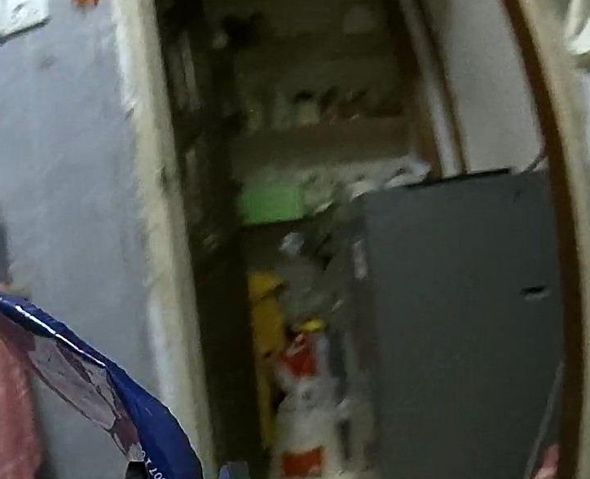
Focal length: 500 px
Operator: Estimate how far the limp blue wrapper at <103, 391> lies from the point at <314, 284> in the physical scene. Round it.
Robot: about 1.6 m
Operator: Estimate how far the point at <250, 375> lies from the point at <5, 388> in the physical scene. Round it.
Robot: about 1.0 m
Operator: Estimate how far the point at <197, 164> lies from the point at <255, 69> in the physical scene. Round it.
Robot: about 0.7 m
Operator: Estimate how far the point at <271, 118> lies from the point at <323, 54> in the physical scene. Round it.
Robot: about 0.4 m
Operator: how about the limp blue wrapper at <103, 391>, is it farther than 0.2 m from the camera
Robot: no
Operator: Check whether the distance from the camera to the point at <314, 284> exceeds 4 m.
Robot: no
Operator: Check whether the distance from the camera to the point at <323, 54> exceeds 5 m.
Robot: no
